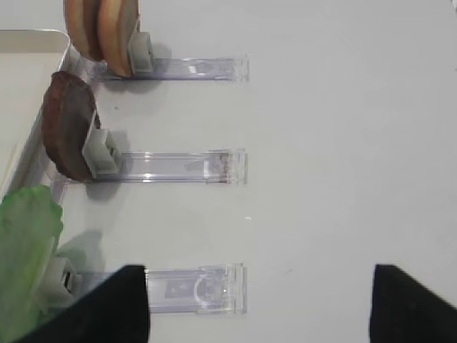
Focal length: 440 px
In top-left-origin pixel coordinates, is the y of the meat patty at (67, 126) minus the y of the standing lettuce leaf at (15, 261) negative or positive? Negative.
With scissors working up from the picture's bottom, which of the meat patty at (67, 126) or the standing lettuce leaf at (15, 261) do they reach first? The standing lettuce leaf.
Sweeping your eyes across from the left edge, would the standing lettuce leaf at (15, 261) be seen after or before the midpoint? Before.
